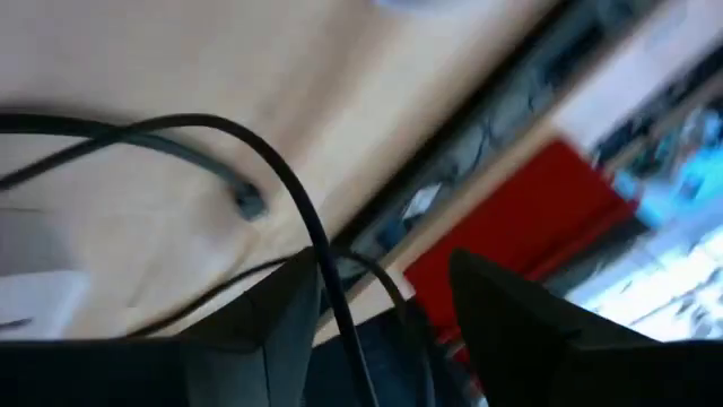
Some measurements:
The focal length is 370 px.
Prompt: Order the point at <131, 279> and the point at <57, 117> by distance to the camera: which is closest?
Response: point at <57, 117>

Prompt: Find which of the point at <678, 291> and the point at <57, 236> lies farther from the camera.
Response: point at <678, 291>

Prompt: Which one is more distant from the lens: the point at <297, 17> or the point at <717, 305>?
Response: point at <717, 305>

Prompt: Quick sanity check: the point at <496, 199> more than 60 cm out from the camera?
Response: yes

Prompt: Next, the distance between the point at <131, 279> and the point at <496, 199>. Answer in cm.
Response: 78.6

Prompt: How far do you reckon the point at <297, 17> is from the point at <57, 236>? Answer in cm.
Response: 11.8

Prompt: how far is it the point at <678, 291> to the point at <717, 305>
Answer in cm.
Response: 21.7

